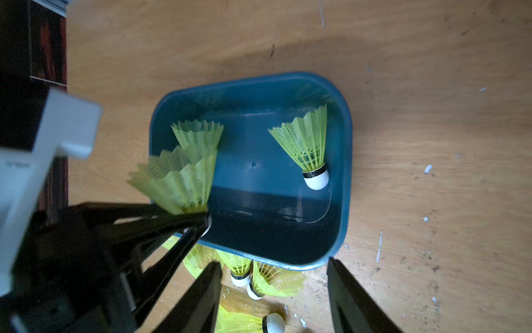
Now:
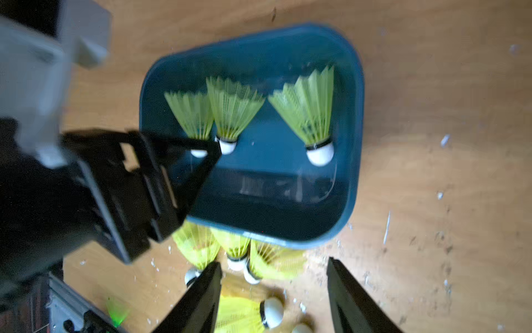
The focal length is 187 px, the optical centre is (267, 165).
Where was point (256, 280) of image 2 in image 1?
[258, 297]
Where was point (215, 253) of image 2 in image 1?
hidden
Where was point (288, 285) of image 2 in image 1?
[288, 301]
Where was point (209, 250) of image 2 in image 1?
hidden
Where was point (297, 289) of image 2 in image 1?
[298, 305]
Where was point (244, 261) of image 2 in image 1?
[247, 279]
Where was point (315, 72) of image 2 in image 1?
[309, 113]
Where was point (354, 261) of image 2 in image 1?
hidden
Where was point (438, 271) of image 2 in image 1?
[427, 289]
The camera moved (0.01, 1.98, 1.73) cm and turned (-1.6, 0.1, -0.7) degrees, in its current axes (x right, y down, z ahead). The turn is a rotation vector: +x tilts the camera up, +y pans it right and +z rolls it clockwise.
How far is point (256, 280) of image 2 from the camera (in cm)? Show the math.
In image 1: (258, 297)
Lens distortion: small, but non-square pixels can throw off triangulation
Estimated depth ≈ 21.5 cm
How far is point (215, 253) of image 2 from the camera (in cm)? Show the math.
In image 1: hidden, so can't triangulate
Estimated depth ≈ 25.0 cm
